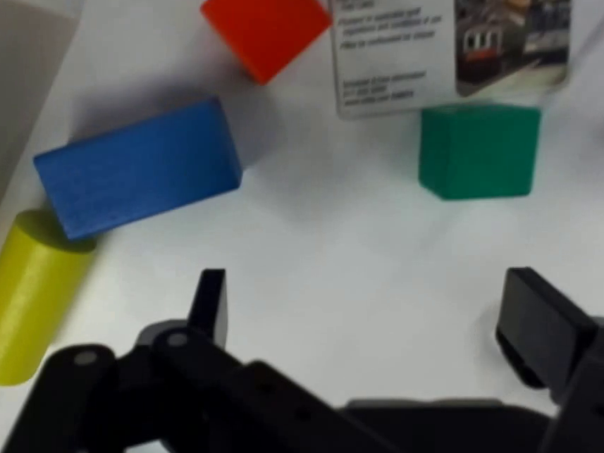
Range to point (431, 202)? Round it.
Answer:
21 cm
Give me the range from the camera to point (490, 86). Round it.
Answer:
19 cm
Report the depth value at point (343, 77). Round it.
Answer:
19 cm
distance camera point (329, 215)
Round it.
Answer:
20 cm
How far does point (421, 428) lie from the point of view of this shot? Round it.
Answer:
9 cm
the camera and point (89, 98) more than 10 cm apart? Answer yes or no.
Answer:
yes
